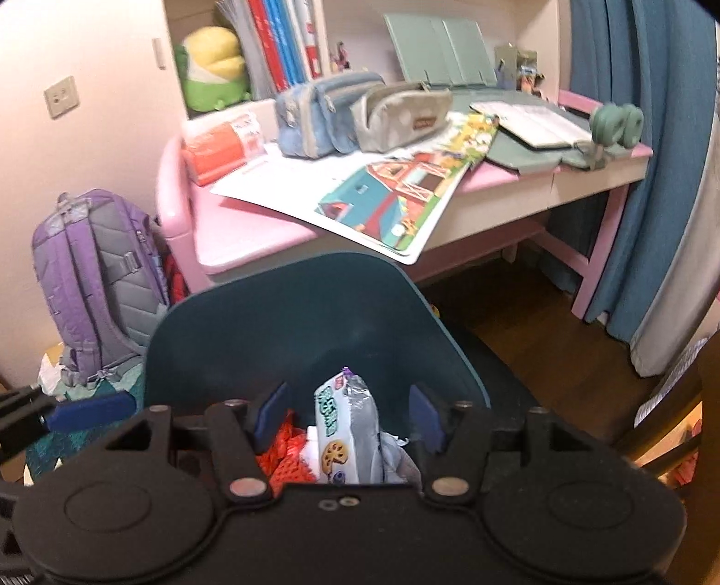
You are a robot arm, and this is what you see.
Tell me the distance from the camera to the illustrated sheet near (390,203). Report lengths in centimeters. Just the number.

33.9

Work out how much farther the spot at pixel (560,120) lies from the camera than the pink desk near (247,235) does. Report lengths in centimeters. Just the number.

21.6

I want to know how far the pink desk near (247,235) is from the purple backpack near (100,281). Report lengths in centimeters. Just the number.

51.6

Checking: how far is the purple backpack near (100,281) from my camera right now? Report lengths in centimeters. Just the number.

59.8

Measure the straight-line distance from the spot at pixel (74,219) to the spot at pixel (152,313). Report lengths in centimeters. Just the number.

30.0

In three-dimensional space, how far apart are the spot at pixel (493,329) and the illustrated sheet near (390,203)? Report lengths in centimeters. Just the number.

96.1

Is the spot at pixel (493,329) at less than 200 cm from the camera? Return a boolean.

true

